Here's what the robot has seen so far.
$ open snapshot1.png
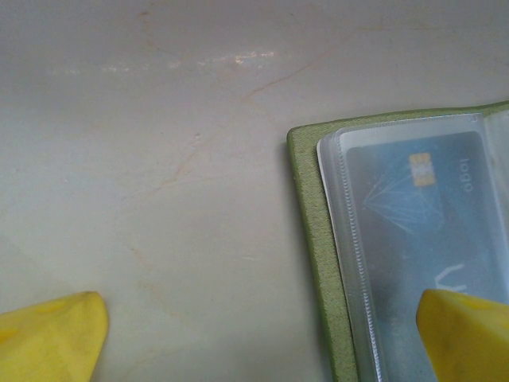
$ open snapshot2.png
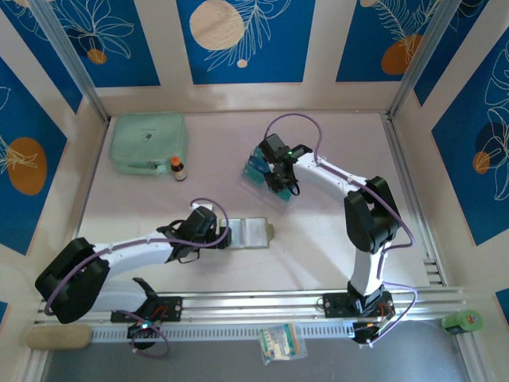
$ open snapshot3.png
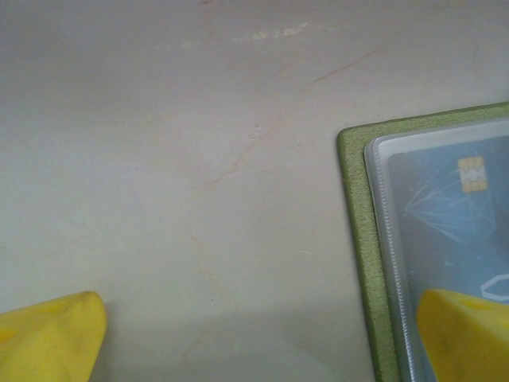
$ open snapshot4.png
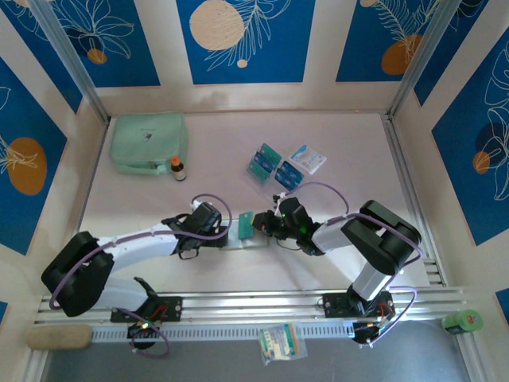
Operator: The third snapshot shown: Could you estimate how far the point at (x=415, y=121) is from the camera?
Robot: About 10.6 cm.
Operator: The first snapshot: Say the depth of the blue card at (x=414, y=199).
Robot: I'd say 10.4 cm.
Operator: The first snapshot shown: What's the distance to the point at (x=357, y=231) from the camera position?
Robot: 9.9 cm.
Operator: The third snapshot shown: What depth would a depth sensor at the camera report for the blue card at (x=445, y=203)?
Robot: About 10.0 cm from the camera.
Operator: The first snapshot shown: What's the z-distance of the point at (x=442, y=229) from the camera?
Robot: Somewhere near 10.5 cm.
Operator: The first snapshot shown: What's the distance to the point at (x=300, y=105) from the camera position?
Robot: About 11.2 cm.
